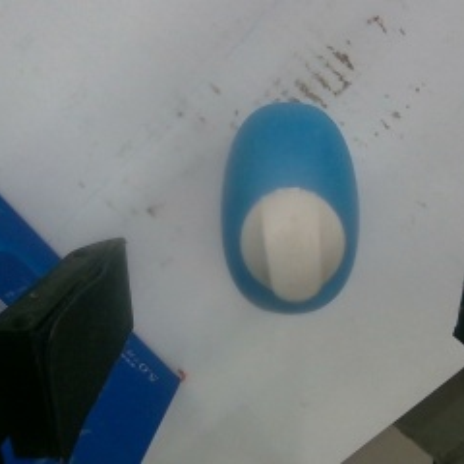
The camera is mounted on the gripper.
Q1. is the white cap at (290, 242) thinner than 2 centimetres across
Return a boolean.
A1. false

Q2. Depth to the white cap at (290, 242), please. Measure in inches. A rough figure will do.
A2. 5 inches from the camera.

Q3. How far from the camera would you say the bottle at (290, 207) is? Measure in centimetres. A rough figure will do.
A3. About 13 centimetres.

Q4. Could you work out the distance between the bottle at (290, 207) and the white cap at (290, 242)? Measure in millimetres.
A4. roughly 11 millimetres

